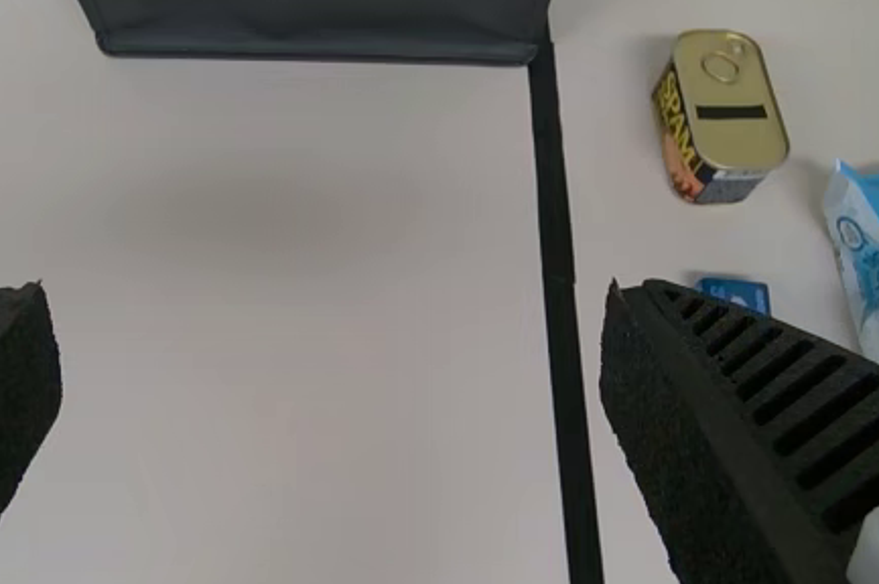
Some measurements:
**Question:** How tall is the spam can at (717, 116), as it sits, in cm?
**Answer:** It stands 4.4 cm high.

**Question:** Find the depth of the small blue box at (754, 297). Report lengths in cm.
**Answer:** I'd say 45.0 cm.

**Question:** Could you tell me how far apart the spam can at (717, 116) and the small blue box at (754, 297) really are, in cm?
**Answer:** It comes to 10.8 cm.

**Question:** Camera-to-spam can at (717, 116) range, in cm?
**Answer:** 47.0 cm, roughly.

